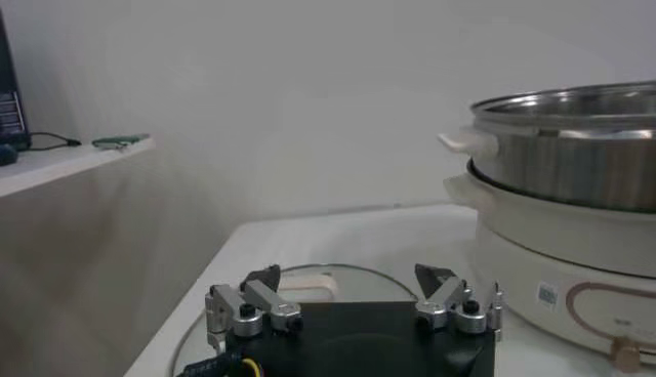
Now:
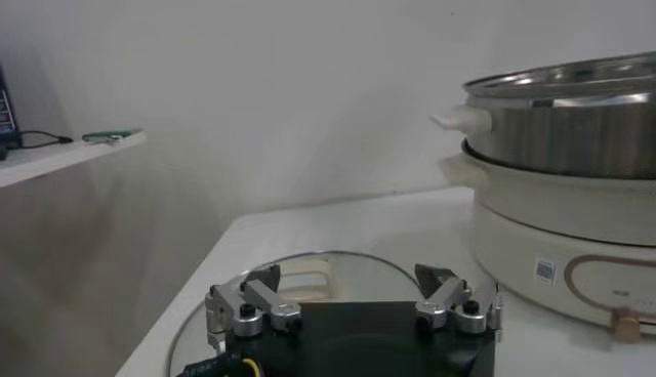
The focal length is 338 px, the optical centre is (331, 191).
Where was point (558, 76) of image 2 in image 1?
[564, 99]
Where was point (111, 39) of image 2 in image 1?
[123, 45]
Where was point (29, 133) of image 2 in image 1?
[38, 135]
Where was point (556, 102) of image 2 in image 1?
[561, 133]
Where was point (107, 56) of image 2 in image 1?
[118, 62]
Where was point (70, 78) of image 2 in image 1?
[80, 82]
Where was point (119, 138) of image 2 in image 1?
[128, 145]
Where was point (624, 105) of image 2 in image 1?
[628, 140]
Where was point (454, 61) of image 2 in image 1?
[460, 79]
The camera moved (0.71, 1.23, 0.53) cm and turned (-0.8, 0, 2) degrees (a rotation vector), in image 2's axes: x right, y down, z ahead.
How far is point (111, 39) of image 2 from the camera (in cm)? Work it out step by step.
In image 1: (123, 45)
Lens distortion: small
Without the rotation = (123, 45) rotated by (0.8, 0, -2) degrees = (117, 47)
Parallax in y = 47 - 39 = 8 px, too small to triangulate
Estimated depth: about 63.0 cm
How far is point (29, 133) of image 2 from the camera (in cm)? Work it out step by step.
In image 1: (38, 135)
Lens distortion: small
Without the rotation = (38, 135) rotated by (0.8, 0, -2) degrees = (35, 140)
Parallax in y = 140 - 133 = 7 px, too small to triangulate
Estimated depth: about 66.3 cm
